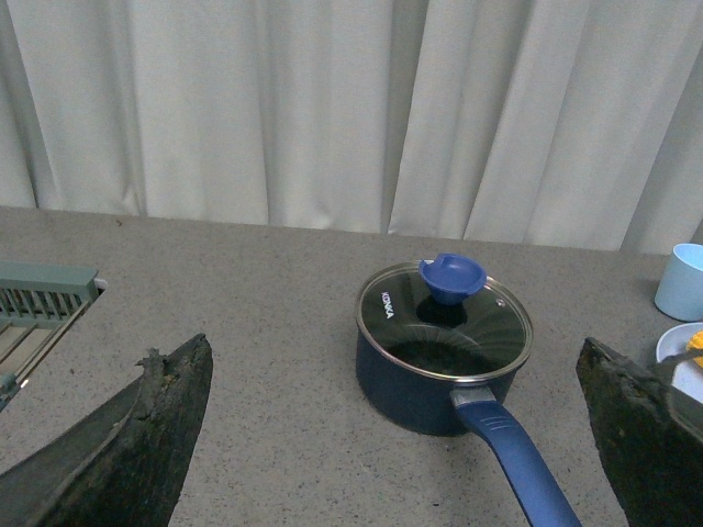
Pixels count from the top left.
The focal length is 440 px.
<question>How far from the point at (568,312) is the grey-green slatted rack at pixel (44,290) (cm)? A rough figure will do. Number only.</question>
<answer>70</answer>
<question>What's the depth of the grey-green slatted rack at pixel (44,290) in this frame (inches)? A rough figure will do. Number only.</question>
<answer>23</answer>
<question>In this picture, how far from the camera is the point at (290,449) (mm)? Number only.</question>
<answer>386</answer>
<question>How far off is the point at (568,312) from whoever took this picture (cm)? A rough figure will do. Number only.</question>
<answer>58</answer>
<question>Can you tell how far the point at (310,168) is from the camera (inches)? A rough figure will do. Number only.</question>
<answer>26</answer>
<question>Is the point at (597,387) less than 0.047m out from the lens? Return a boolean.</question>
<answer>False</answer>
